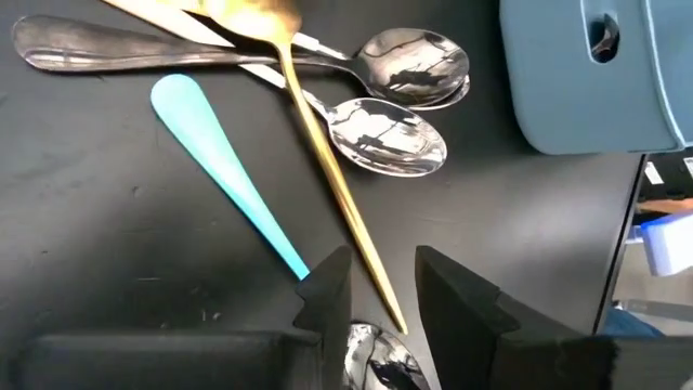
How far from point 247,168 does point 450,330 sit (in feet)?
0.30

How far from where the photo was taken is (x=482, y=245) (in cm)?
19.7

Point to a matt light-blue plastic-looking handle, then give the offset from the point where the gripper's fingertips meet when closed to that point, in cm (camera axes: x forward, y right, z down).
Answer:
(222, 168), offset (1.2, -5.4, -3.0)

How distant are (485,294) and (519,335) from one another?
16mm

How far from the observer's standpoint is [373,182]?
0.16m

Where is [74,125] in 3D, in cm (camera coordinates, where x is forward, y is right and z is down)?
(10.5, -8.3, -2.2)

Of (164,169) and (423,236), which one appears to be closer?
(164,169)

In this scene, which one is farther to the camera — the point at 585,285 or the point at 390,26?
the point at 585,285

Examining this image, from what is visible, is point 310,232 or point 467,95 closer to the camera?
point 310,232

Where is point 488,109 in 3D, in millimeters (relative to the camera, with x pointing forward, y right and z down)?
(208, 83, -53)

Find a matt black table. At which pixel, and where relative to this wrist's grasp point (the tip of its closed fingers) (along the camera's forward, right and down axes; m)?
(97, 217), offset (-0.003, -0.087, -0.013)

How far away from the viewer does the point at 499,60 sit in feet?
0.71

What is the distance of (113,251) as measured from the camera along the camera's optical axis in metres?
0.11

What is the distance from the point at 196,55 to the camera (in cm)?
12.0

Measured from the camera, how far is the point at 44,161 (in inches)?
3.96

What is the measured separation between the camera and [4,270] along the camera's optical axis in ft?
0.31

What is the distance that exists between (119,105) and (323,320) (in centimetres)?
10.0

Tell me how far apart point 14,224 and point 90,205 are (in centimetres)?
1.8

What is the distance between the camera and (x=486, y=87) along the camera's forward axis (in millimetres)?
209

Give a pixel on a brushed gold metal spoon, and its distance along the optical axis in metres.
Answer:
(324, 163), 0.138 metres
